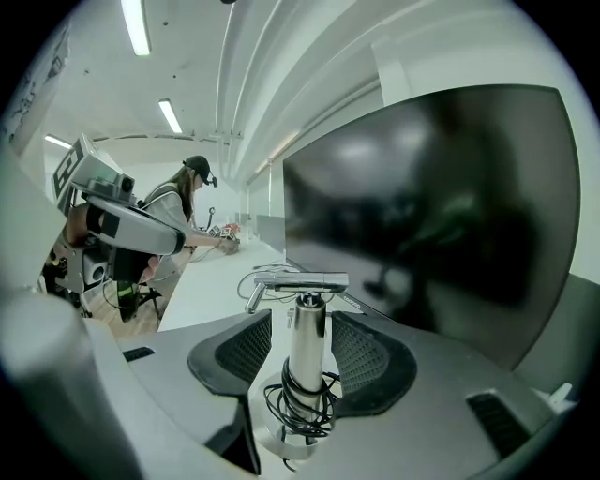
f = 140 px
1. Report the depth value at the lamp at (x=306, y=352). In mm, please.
Looks like 95 millimetres.
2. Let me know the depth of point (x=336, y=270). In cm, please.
Estimated at 29.8 centimetres.
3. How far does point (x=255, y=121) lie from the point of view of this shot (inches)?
I'd say 50.0 inches.
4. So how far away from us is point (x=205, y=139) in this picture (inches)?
The depth is 116.0 inches.
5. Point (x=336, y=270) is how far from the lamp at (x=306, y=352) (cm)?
Estimated: 21.6 centimetres.
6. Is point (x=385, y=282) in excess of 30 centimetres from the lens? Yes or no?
No
